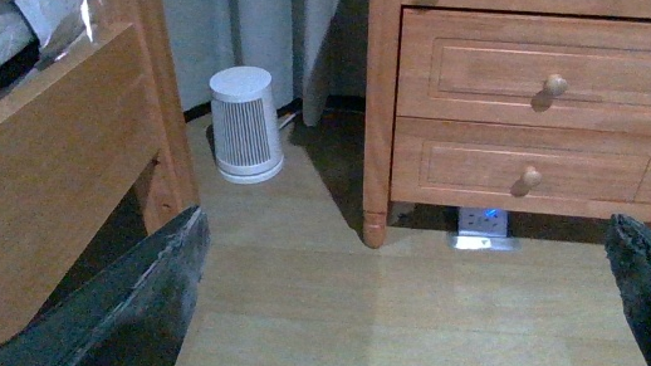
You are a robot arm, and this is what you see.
Would you say the white ribbed heater is wider than 20 cm?
[1] No [2] Yes
1
So how long's the white ribbed heater?
[1] 30.7 cm [2] 15.3 cm [3] 21.7 cm
3
How far does the power strip lie from the point of view of this shot?
[1] 165.7 cm [2] 81.5 cm
2
